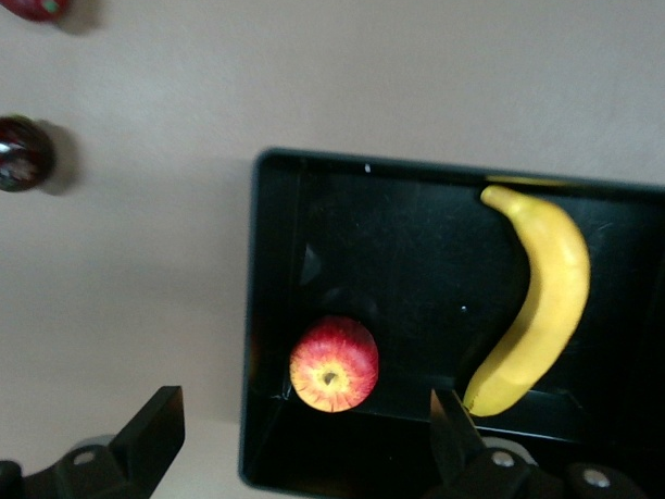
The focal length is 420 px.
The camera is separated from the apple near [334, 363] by 31.2 cm.
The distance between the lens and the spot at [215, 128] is 35.1 cm.
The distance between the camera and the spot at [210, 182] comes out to 36.1 cm.
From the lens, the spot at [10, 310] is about 41.1 cm away.
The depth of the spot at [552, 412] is 36.7 cm.
